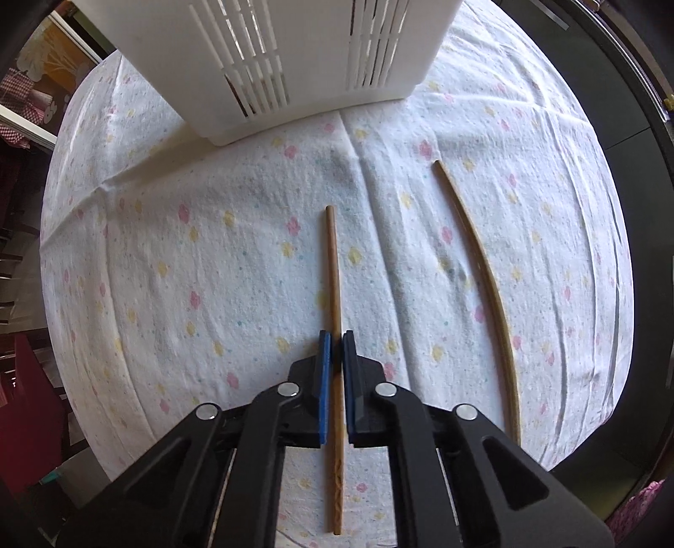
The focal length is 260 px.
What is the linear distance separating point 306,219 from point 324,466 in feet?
0.48

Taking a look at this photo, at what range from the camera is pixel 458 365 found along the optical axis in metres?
0.13

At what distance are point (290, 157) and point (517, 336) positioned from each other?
0.17m

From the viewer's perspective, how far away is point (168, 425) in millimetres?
127

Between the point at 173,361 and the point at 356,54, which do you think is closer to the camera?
the point at 356,54

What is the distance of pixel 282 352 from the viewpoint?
130 millimetres

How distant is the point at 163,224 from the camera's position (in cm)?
13.1

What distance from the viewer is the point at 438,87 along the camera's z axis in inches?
5.25

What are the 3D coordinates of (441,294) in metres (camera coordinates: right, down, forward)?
(0.057, 0.010, 0.131)

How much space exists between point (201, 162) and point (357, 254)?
10.8 centimetres

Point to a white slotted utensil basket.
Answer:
[295,55]

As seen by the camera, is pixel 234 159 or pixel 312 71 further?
pixel 234 159

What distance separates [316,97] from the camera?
0.11m

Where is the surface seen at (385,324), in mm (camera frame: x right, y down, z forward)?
(26, 25, 131)

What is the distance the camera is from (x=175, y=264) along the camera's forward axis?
0.13 metres

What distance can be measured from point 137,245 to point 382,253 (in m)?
0.15

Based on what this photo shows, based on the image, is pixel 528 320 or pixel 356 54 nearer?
pixel 356 54

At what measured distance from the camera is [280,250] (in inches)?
5.15
